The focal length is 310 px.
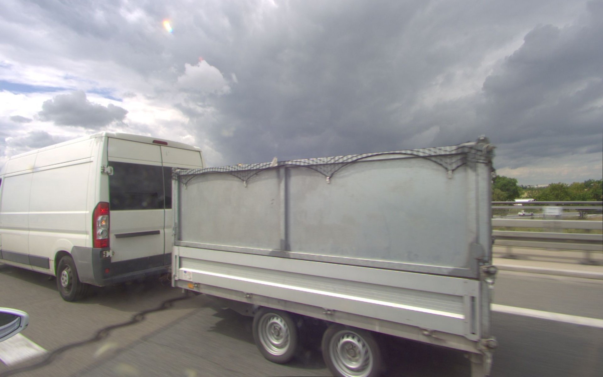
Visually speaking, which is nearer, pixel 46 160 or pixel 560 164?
pixel 560 164

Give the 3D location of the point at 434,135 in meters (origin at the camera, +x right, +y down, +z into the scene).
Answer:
(0.85, -0.36, 1.97)

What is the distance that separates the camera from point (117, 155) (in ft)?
13.0

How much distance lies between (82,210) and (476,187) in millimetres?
4826

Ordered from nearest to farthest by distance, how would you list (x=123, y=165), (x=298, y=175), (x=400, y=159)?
(x=400, y=159), (x=298, y=175), (x=123, y=165)

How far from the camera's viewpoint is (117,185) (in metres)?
3.87

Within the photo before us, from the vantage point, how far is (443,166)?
2037 mm

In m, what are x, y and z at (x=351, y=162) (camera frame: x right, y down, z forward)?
(0.37, -0.23, 2.32)

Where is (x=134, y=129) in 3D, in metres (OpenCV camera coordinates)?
(-2.19, -0.81, 4.02)

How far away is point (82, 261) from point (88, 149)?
62.6 inches

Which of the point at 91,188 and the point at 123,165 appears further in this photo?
the point at 91,188

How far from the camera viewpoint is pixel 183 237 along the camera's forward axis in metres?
4.60

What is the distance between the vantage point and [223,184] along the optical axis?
306cm

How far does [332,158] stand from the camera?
2.40 metres

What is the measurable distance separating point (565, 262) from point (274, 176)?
6793 millimetres

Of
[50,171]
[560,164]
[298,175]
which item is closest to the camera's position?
[560,164]

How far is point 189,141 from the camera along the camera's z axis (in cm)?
478

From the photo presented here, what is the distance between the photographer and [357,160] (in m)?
2.30

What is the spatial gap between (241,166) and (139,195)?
190cm

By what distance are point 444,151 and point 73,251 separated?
4968mm

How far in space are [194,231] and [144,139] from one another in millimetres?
1459

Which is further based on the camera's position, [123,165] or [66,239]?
[66,239]

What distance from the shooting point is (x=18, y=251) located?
5603 millimetres
